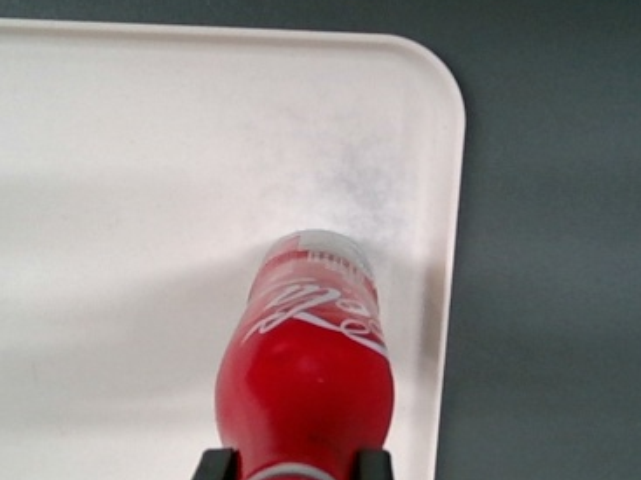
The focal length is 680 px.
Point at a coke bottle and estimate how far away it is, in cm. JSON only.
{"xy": [306, 377], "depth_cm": 16.5}
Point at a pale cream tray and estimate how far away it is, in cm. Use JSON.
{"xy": [27, 274], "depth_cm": 29.1}
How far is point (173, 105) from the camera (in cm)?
27.6
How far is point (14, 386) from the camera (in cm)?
30.3
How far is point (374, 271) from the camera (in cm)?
29.4
